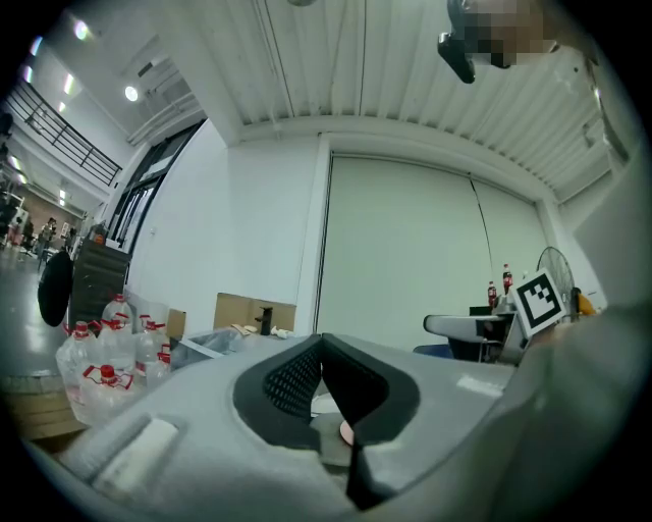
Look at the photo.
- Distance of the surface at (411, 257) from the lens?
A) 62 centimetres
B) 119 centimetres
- B)
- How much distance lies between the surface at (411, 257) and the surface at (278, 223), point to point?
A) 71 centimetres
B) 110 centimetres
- B)
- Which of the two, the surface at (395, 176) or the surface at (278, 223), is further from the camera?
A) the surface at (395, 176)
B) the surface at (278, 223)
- A)
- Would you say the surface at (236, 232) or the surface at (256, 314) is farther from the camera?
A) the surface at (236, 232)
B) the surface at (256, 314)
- A)
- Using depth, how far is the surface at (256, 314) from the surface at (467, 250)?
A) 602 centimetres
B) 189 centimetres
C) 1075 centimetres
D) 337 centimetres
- B)
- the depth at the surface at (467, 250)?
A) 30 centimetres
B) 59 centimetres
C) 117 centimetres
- C)
